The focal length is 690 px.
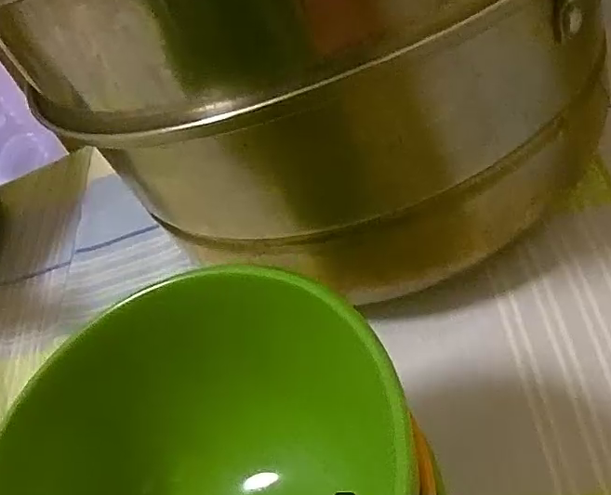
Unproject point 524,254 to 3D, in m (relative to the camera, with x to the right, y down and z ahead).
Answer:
(0.104, 0.002, 0.322)

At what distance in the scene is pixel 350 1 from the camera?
8.00 inches

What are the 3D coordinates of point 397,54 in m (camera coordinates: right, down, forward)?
(0.028, -0.061, 0.212)

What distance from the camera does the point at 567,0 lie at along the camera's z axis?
22.8cm

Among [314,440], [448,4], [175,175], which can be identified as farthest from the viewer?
[175,175]

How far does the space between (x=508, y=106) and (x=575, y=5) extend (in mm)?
48

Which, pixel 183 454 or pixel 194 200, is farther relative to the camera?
pixel 194 200

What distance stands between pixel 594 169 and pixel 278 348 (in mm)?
230

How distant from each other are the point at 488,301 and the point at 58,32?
8.57 inches

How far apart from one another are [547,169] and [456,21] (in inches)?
3.78

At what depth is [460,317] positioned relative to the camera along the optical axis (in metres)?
0.314

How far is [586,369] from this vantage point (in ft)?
0.893

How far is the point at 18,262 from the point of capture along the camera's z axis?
0.491 m

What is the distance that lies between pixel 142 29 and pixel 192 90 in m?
0.027

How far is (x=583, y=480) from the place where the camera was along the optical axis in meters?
0.242

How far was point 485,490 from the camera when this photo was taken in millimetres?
256

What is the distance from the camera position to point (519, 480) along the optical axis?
0.253 metres

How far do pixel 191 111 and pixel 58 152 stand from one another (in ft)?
1.258

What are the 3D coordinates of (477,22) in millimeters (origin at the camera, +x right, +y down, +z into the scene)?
(54, -74, 213)

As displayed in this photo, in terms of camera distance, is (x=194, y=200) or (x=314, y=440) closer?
(x=314, y=440)

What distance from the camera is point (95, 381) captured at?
19.9 centimetres

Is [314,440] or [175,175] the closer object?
[314,440]

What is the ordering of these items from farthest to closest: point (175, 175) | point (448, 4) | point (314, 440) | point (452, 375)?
1. point (452, 375)
2. point (175, 175)
3. point (448, 4)
4. point (314, 440)
